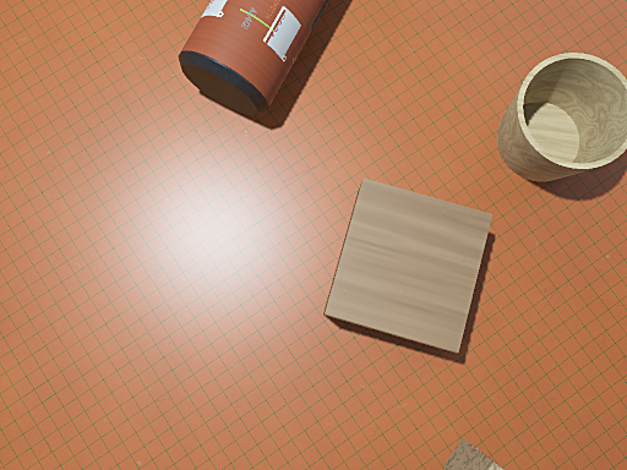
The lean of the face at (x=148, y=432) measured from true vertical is 90 deg.
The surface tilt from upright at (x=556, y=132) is 90 deg.
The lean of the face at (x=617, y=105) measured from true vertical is 6 deg.
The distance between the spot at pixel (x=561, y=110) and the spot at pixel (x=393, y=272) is 5.7 in.
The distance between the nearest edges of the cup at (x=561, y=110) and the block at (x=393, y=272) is 1.4 in.
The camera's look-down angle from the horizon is 82 deg.
